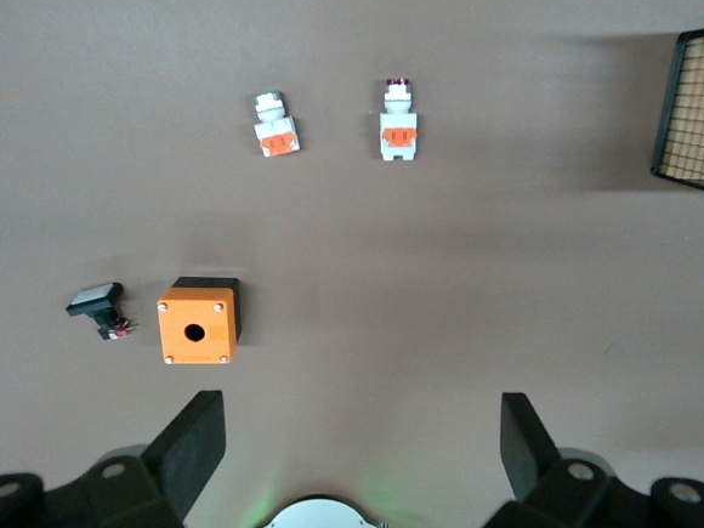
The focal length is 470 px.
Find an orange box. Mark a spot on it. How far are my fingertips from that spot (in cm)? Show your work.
Where the fingertips would meet: pixel (362, 419), depth ≈ 16.4 cm
Orange box: pixel (198, 310), depth ≈ 49.6 cm
Ahead = object depth - fingertip depth = 49.6 - 16.4 = 33.2 cm
Right of the fingertips ≈ -19.5 cm
Down from the fingertips ≈ 1.0 cm
Distance = √(ahead² + right² + down²) = √(33.2² + (-19.5)² + 1.0²) = 38.5 cm
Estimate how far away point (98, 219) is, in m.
0.516
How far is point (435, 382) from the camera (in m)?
0.626
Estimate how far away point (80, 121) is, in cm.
48.3
